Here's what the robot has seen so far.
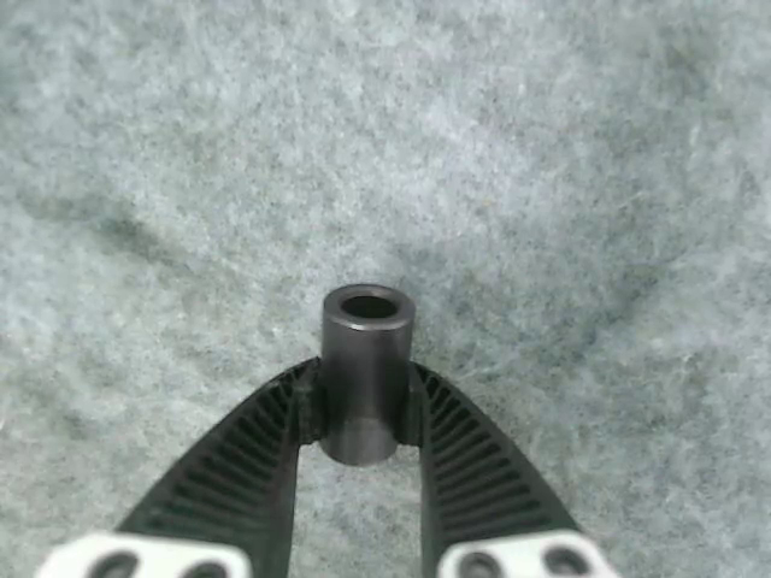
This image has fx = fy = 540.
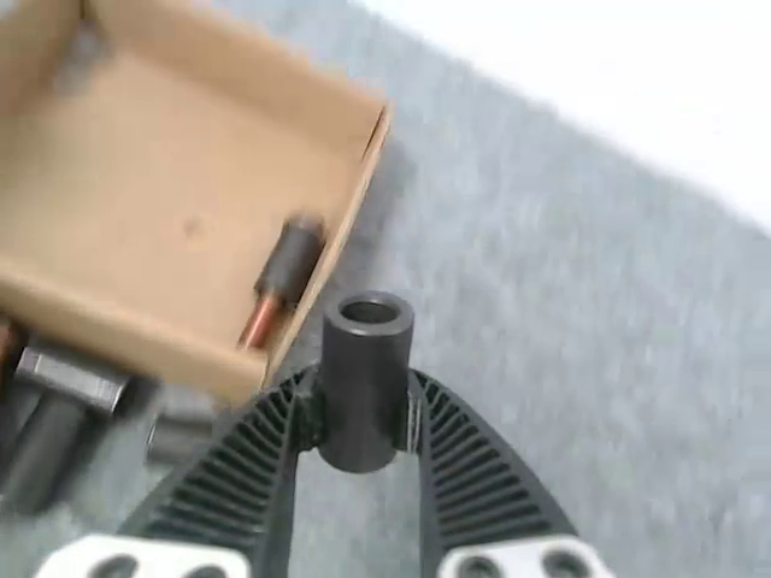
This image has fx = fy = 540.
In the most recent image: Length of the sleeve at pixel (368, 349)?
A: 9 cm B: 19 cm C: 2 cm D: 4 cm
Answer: D: 4 cm
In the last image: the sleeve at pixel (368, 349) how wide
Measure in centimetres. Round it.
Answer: 2 cm
